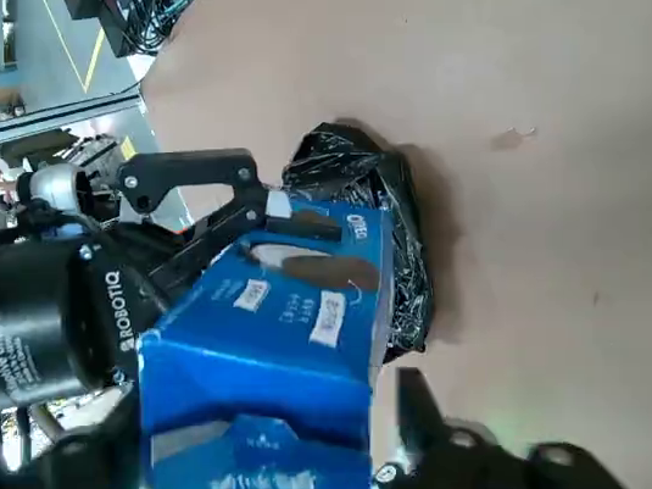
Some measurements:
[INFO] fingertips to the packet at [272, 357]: 7 centimeters
